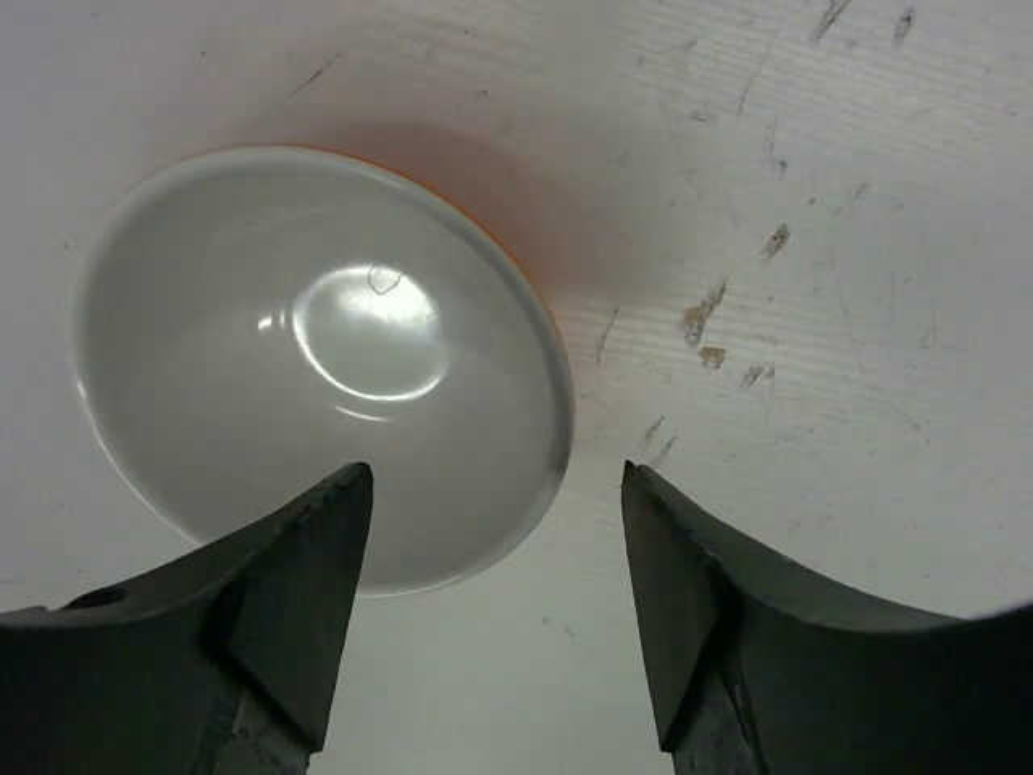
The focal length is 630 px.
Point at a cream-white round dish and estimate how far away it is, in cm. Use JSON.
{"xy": [292, 315], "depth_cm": 18.9}
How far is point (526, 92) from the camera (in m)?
0.155
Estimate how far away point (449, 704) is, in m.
0.292
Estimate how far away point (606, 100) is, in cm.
15.4
